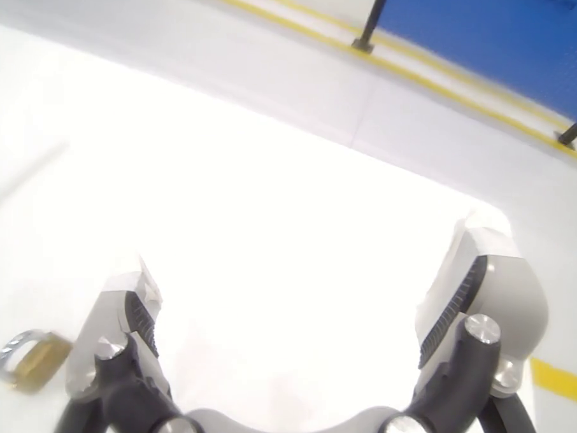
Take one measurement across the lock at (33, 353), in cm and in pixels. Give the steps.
Physical size ≈ 4.1 cm
Endpoints: (11, 384), (49, 332)
Size in pixels = √((49 − 11)² + (384 − 332)²) = 64 px
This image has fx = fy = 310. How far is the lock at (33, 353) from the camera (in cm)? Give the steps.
Depth = focal length × physical size ÷ size in pixels = 310 × 4.1 ÷ 64 = 19.9 cm
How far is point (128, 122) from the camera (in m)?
0.377
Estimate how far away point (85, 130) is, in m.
0.354
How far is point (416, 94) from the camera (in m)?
1.770
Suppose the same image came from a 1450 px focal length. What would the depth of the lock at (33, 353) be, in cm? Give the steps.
Depth = focal length × physical size ÷ size in pixels = 1450 × 4.1 ÷ 64 = 92.9 cm
